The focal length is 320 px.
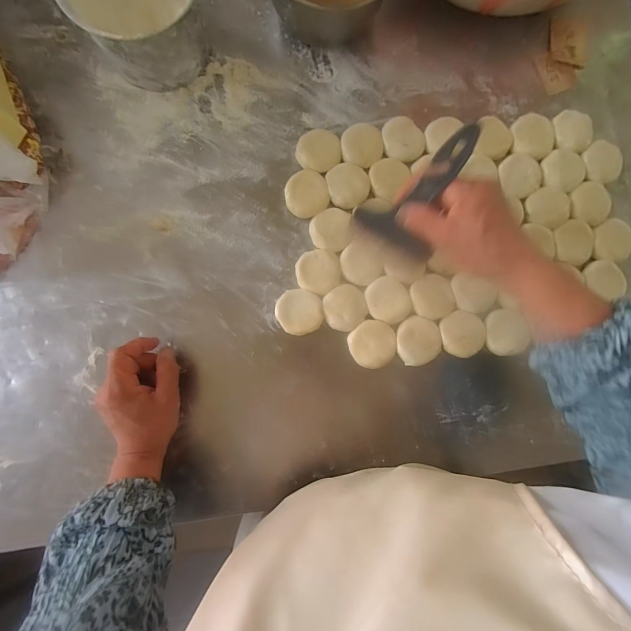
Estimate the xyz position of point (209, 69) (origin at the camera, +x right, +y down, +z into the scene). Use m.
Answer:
(-0.143, -0.332, 0.436)

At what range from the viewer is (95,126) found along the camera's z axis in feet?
1.382

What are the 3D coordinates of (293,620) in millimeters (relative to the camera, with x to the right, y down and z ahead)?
(-13, 176, 186)

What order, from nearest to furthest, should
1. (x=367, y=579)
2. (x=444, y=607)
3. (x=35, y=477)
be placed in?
(x=444, y=607), (x=367, y=579), (x=35, y=477)

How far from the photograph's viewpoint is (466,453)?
419 millimetres

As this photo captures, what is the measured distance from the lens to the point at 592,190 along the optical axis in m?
0.436

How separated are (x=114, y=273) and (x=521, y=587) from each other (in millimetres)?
484

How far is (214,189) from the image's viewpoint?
1.412 ft

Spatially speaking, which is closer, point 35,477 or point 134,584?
point 134,584

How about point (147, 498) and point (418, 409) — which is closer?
point (147, 498)

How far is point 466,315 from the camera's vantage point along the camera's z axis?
41.5 centimetres

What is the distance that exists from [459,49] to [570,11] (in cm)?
16.9

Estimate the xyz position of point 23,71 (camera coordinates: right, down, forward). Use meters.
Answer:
(-0.383, -0.320, 0.423)

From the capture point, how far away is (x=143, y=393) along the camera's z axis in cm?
36.1

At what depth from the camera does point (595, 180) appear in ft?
1.439

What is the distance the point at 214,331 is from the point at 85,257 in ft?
0.627

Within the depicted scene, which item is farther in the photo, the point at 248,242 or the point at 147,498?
the point at 248,242

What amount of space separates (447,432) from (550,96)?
19.34 inches

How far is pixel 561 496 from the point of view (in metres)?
0.234

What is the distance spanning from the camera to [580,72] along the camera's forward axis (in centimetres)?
47.0

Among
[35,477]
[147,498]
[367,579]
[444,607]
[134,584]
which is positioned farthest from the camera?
[35,477]

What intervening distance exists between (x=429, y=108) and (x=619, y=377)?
40.6 cm

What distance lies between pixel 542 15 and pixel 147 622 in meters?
0.859
